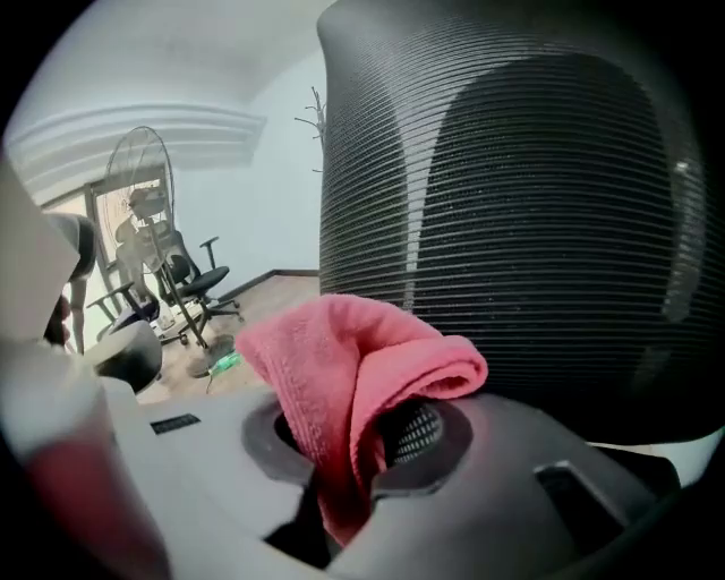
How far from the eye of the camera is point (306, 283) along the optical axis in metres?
1.839

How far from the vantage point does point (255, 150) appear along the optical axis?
1.580 meters

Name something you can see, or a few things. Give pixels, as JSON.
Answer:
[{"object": "pink cloth", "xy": [354, 360]}]

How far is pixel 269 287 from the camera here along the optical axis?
190.7 cm

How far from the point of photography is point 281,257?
84.50 inches

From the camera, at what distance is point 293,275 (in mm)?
2101

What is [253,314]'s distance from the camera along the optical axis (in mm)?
1399

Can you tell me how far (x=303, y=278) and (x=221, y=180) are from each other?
1.634 m

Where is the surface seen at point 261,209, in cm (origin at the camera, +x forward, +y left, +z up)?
(191.4, 134.0, 97.6)

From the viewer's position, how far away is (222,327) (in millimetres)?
1233

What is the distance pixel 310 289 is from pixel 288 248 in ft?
2.400

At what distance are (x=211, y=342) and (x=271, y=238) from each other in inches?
58.86

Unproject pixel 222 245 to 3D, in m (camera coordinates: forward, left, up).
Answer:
(1.688, 1.715, 0.469)

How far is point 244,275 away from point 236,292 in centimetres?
25.3

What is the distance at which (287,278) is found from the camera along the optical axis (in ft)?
6.782
